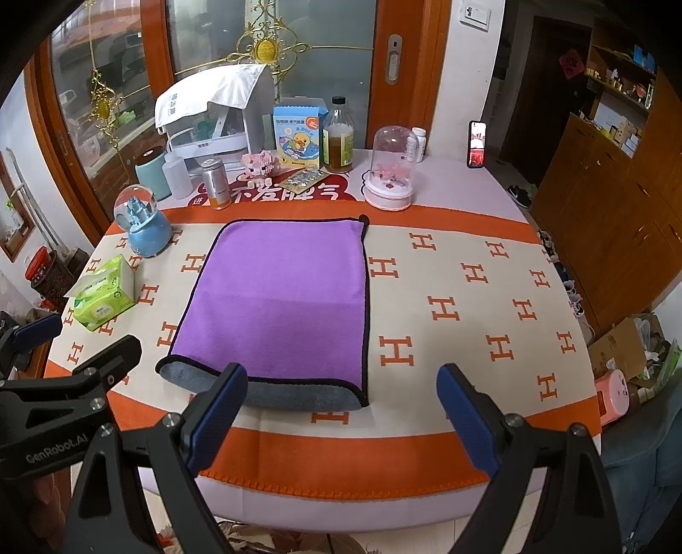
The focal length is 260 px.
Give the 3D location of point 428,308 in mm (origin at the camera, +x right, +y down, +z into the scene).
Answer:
(134, 24, 390)

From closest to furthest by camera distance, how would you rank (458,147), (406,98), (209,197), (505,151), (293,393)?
(293,393) < (209,197) < (406,98) < (458,147) < (505,151)

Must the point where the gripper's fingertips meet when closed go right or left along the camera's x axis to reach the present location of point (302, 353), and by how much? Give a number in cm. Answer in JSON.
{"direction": "left", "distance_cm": 5.4}

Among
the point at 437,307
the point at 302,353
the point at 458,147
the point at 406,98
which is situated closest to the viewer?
the point at 302,353

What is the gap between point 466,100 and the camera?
552 mm

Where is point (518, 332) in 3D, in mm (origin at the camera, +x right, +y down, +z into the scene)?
(298, 66, 366)

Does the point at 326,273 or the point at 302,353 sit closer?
the point at 302,353

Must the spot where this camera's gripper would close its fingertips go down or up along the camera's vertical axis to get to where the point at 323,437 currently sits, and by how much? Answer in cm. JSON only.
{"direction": "down", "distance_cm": 13.7}

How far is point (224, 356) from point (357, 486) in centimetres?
24.4

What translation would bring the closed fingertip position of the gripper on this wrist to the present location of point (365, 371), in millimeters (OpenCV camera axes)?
(30, 66, 199)

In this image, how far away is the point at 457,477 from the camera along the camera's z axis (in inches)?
9.66

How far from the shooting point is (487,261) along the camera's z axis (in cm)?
45.4

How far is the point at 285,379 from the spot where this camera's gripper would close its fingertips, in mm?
214

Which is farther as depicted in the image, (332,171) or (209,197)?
(332,171)

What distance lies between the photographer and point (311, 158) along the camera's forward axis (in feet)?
1.963

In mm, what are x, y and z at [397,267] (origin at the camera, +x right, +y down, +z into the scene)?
(95, -43, 436)

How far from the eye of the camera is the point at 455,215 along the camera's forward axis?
1.747ft

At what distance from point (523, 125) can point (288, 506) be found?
350.0 centimetres

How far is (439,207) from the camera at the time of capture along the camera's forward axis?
545 mm

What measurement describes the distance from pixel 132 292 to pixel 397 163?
0.567m

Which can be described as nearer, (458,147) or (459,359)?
(459,359)

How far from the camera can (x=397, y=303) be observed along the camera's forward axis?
15.52 inches

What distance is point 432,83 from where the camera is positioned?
1.703 feet

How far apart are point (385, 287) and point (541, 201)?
90.07 inches

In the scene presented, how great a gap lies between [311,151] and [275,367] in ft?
1.706

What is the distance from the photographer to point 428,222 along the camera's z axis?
51.0 cm

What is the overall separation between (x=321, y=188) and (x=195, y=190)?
34.4cm
